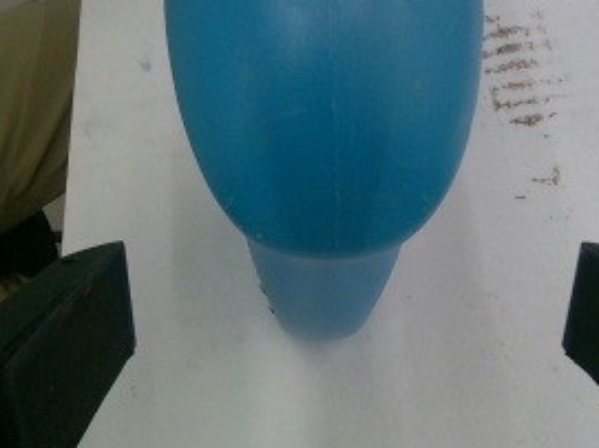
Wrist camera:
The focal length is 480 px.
Point to a bottle. Write "n/a" for anything that's not in the picture. (328, 135)
Tell me the distance from the camera to the point at (350, 56). Tell me briefly. Around 0.065 metres.
